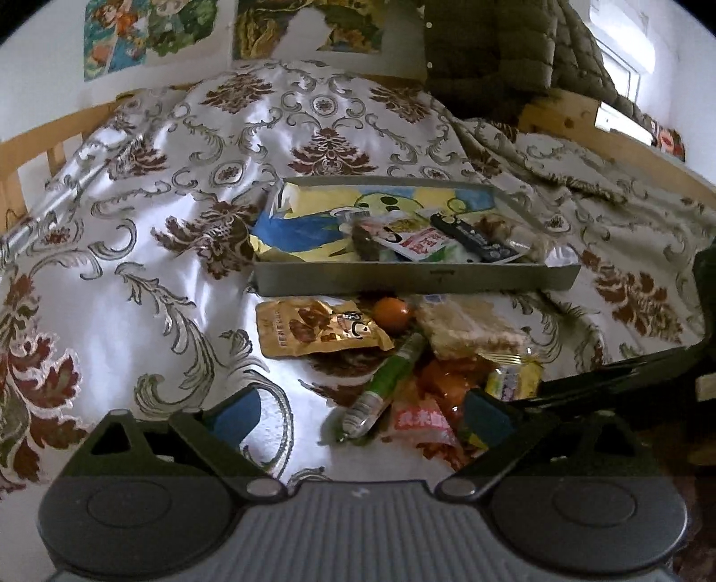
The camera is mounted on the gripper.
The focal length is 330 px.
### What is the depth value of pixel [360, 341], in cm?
25.1 centimeters

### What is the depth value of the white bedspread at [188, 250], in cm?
28.6 centimeters

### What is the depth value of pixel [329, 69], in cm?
68.8 centimeters

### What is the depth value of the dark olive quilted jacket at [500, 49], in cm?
61.8 centimeters

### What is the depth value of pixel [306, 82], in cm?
63.6 centimeters

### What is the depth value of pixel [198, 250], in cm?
29.0 centimeters

